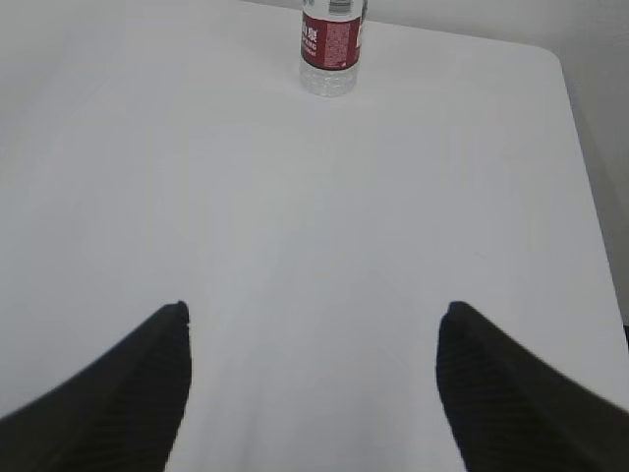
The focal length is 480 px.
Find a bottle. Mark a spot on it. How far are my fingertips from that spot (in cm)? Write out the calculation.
Where the fingertips would meet: pixel (311, 319), depth ≈ 12.1 cm
Bottle: pixel (332, 22), depth ≈ 45.5 cm
Ahead = object depth − fingertip depth = 45.5 − 12.1 = 33.4 cm
Right of the fingertips ≈ 1.6 cm
Down from the fingertips ≈ -21.0 cm
Straight-line distance = √(ahead² + right² + down²) = √(33.4² + 1.6² + (-21.0)²) = 39.5 cm
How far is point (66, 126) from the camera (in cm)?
46.2
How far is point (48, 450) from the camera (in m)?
0.062
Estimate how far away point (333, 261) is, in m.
0.390
